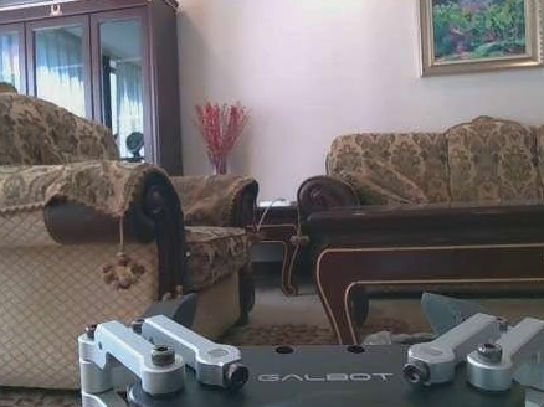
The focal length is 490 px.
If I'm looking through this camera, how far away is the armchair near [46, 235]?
1.25 m
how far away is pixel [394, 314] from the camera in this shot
2.22 m
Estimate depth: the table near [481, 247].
1.29 m
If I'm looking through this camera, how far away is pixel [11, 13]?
3.51 m
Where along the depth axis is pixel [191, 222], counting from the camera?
2.03 m
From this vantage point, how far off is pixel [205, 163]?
3.69 m
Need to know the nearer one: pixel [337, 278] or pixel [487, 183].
Pixel [337, 278]
